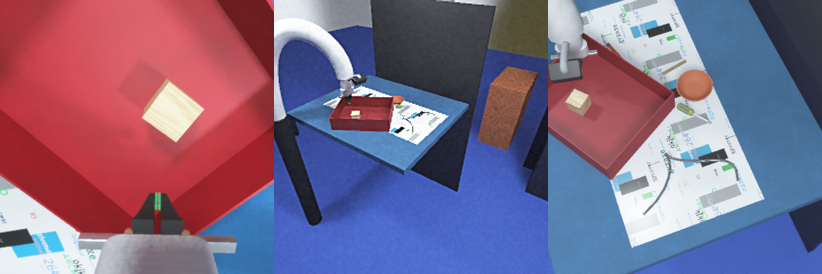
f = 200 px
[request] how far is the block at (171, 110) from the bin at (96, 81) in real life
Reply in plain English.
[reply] Between the bin at (96, 81) and the block at (171, 110), the distance is 3.2 inches.
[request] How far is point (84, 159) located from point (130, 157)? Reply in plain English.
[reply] Straight-line distance, point (84, 159) to point (130, 157): 2.0 inches.
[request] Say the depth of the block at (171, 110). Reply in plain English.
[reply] The range from the camera to the block at (171, 110) is 6.4 inches.
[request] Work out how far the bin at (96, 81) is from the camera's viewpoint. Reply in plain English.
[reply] In this image, the depth of the bin at (96, 81) is roughly 7.7 inches.
